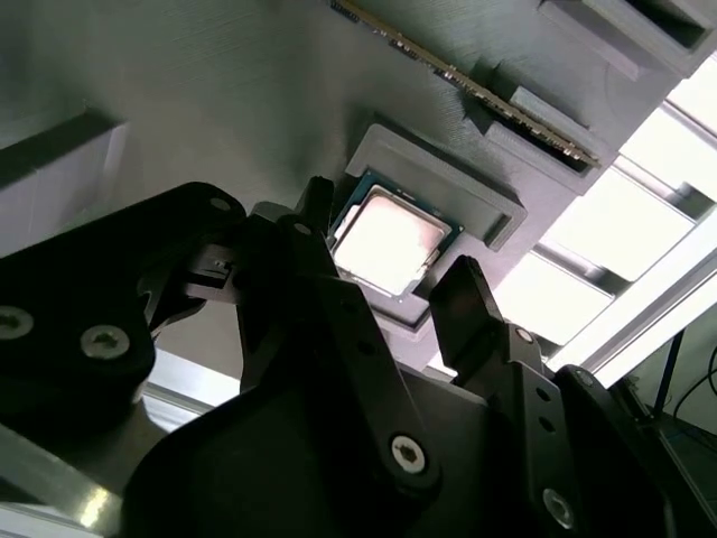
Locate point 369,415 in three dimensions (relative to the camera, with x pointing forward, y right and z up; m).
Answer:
(0.065, 0.002, -0.022)

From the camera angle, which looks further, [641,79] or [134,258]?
[641,79]

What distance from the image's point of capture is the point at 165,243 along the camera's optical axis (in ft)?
0.289

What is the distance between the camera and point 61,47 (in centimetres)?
13.0

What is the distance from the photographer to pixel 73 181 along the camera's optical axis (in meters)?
0.129

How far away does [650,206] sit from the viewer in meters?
0.160

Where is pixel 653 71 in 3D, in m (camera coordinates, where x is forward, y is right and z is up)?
(0.127, 0.086, 0.057)

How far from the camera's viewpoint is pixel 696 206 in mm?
160

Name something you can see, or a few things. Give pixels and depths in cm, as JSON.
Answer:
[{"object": "cpu", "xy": [388, 240], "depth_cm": 14.7}, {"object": "grey plastic tray", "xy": [224, 112], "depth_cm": 13.9}]

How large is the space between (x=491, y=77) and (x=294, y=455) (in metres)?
0.117

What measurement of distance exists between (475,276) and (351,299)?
68 mm

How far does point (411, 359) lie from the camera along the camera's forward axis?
0.632 feet

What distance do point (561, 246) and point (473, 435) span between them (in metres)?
0.113

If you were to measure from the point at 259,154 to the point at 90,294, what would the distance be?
8.6 centimetres

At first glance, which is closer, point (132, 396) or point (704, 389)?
point (132, 396)

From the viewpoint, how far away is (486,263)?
0.542 ft

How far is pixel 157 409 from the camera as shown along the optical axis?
22.9 cm

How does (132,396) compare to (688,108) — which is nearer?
(132,396)
